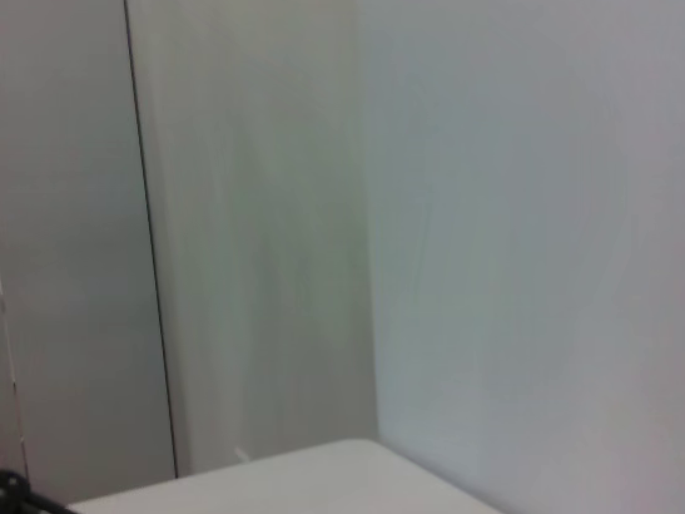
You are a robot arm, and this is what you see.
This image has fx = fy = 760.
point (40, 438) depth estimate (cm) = 131.3
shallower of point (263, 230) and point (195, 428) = point (263, 230)
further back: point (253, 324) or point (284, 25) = point (253, 324)
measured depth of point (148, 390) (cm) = 135.1
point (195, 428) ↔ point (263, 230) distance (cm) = 50.1
